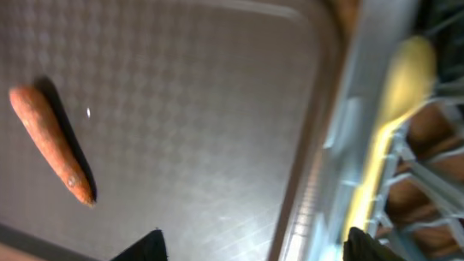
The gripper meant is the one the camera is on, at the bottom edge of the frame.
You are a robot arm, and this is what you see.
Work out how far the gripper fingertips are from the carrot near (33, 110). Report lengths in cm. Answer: Roughly 26.1 centimeters
